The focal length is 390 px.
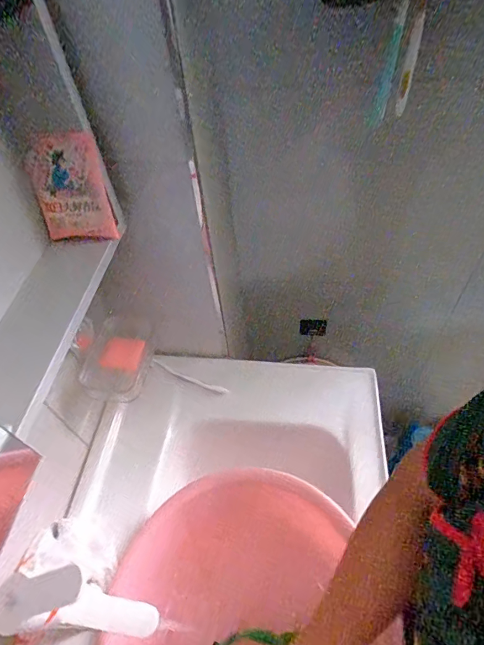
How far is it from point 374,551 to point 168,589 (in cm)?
33.6

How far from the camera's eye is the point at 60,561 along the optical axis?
1.651ft

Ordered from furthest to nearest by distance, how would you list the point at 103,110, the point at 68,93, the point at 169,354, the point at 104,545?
1. the point at 169,354
2. the point at 104,545
3. the point at 103,110
4. the point at 68,93

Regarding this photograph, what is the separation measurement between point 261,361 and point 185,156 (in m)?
0.410

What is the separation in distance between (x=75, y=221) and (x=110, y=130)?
126mm

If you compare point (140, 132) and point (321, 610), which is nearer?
point (321, 610)

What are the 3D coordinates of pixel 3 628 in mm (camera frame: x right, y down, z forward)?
(-229, 294, 375)

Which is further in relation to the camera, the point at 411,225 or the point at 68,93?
the point at 411,225

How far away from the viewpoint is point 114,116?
0.455 m

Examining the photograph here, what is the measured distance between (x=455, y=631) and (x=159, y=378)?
22.54 inches

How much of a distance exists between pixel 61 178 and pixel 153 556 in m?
0.527

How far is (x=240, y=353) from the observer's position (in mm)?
740

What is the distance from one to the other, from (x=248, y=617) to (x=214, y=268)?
20.41 inches

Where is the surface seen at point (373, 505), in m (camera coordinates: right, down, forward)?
(0.141, 0.197, 0.419)

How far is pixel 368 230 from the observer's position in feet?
1.424

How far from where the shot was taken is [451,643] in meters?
0.255

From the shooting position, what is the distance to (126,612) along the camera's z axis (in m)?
0.440

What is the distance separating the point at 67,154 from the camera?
0.403m

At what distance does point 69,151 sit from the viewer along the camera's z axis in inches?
15.76

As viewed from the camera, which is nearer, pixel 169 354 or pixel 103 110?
pixel 103 110

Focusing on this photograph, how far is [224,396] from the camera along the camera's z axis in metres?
0.716

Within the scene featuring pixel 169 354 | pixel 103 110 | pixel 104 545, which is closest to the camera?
pixel 103 110

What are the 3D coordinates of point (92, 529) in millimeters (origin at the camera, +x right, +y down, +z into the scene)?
(-216, 300, 564)
